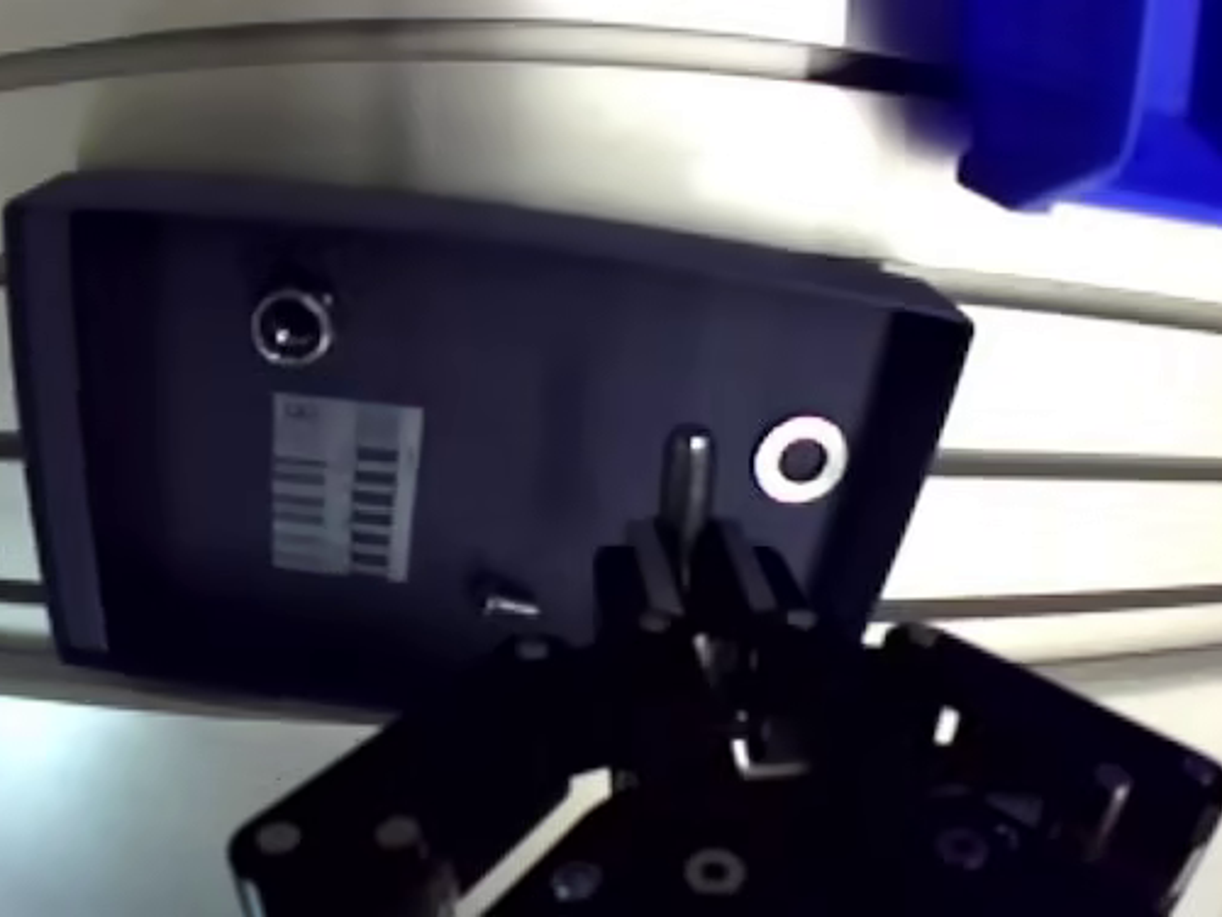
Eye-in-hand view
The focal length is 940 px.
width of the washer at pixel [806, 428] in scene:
24 mm.
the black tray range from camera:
212 mm.
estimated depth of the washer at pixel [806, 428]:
220 mm.
